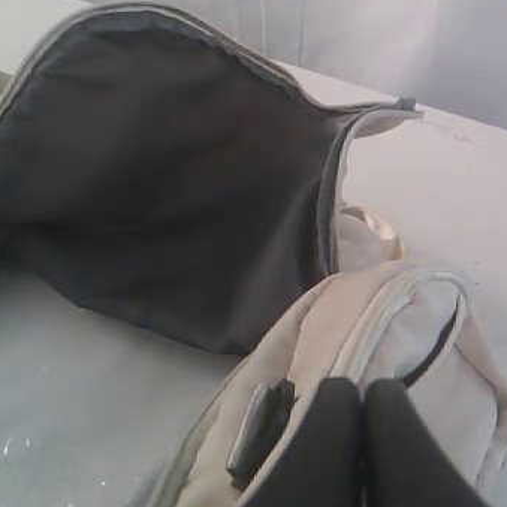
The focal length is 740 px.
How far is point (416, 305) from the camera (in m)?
0.326
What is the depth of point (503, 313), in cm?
56.9
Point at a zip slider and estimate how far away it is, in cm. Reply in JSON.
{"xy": [263, 423], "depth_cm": 30.1}
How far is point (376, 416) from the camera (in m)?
0.102
